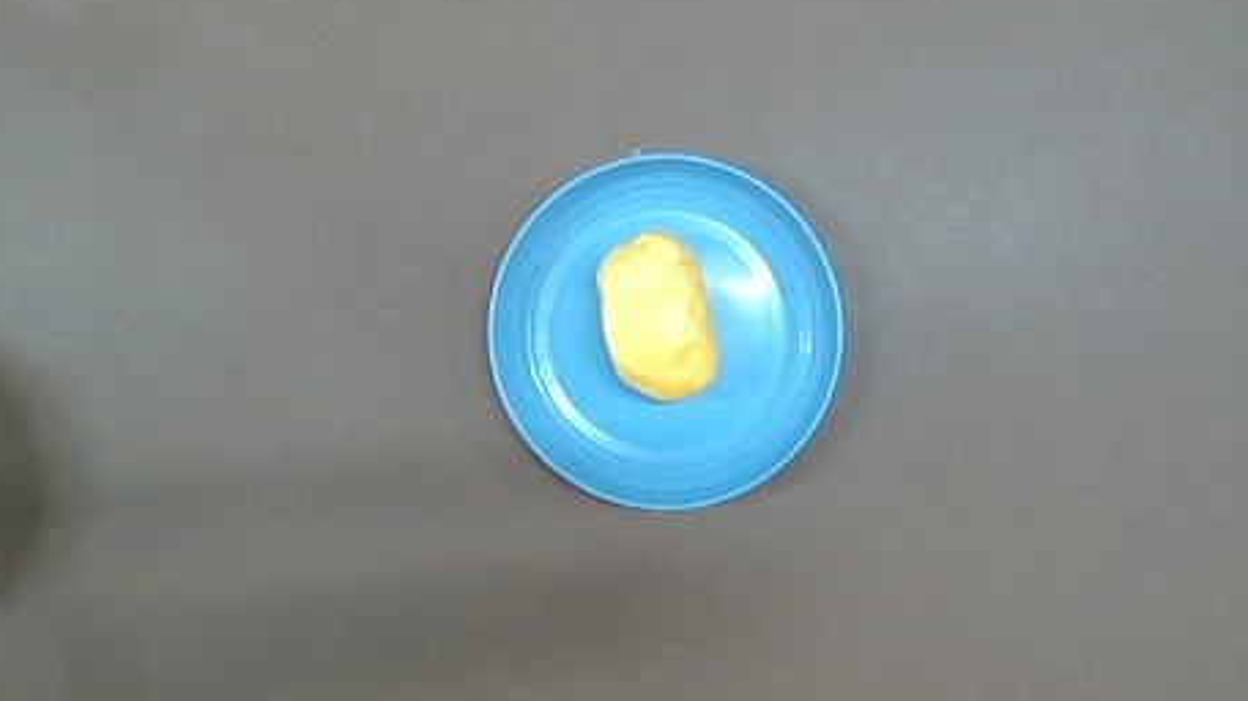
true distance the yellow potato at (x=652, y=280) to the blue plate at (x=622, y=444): 10.1 cm
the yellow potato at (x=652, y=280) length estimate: 8.9 cm
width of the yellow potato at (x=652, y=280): 5.6 cm
